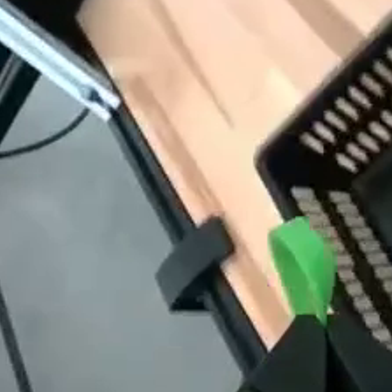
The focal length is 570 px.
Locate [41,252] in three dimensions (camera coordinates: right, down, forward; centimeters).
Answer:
(-54.9, 20.7, 213.9)

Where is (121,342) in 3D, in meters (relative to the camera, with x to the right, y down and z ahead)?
(-0.217, 0.440, 1.732)

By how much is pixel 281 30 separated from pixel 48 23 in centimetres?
22.1

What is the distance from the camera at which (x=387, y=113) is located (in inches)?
9.48

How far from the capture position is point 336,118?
9.38 inches

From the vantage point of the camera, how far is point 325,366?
80 millimetres

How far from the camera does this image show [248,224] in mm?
317

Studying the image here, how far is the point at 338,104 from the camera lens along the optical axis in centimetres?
23.3

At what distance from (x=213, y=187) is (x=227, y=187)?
12mm

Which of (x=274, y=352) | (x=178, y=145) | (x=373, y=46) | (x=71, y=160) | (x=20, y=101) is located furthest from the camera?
(x=71, y=160)

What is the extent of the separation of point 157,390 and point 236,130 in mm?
1387

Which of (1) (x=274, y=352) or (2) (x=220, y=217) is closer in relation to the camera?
(1) (x=274, y=352)

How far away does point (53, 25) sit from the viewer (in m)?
0.473

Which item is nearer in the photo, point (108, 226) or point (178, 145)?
point (178, 145)

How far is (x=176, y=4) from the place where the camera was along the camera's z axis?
1.298ft

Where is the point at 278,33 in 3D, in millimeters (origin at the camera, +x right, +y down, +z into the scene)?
(47, -90, 325)

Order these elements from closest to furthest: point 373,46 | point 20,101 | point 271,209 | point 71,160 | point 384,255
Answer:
point 373,46 < point 384,255 < point 271,209 < point 20,101 < point 71,160

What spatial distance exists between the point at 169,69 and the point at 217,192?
101mm

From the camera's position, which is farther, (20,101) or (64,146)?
(64,146)

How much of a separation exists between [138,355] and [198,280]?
55.73 inches

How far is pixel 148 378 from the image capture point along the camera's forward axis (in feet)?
5.317

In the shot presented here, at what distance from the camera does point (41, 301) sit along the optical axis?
2.084 m

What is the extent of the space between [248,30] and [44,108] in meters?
2.010
